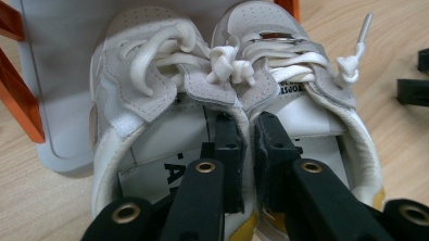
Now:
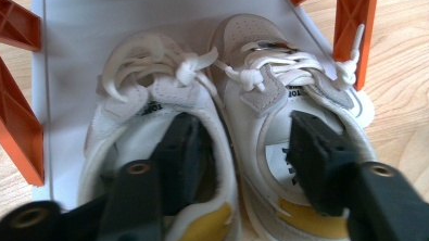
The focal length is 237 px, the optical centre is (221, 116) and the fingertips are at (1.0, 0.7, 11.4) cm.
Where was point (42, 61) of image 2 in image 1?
[28, 49]
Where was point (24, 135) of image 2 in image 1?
[24, 103]
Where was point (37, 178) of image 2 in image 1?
[39, 137]
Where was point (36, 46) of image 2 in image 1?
[20, 35]
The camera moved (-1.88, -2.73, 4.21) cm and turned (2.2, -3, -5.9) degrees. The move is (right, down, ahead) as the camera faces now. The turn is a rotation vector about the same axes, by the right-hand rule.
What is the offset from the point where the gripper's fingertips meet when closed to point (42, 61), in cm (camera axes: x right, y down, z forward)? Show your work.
Match in image 1: (28, 49)
Lens distortion: small
Without the rotation = (28, 49) rotated by (-2.2, 3, 5.9) degrees = (57, 43)
Shift in y = 43 - 61 = -18 px
Pixels from centre = 43 - 116 = -73 px
Depth = (focal length × move down - pixels from centre × move ahead) / shift = (237 × (-2.73) - (-73) × 4.21) / (-18) = (-647.01 - (-307.33)) / (-18) = -339.68 / (-18) = 18.9 cm
Right of the camera ≈ -14.5 cm
Down from the camera ≈ -4.5 cm
From the fingertips = (right, down, depth) - fingertips = (-14.5, -4.5, 18.9) - (1.0, 0.7, 11.4) = (-15.5, -5.2, 7.5) cm
Would the fingertips close on that exact spot? no
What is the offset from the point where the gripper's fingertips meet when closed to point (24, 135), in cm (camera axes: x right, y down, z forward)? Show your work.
Match in image 1: (24, 103)
Lens distortion: small
Without the rotation = (24, 103) rotated by (-2.2, 3, 5.9) degrees = (46, 94)
Shift in y = 94 - 135 = -41 px
Pixels from centre = 94 - 116 = -22 px
Depth = (focal length × move down - pixels from centre × move ahead) / shift = (237 × (-2.73) - (-22) × 4.21) / (-41) = (-647.01 - (-92.62)) / (-41) = -554.39 / (-41) = 13.5 cm
Right of the camera ≈ -11.4 cm
Down from the camera ≈ 1.1 cm
From the fingertips = (right, down, depth) - fingertips = (-11.4, 1.1, 13.5) - (1.0, 0.7, 11.4) = (-12.4, 0.4, 2.1) cm
Would the fingertips close on that exact spot? no
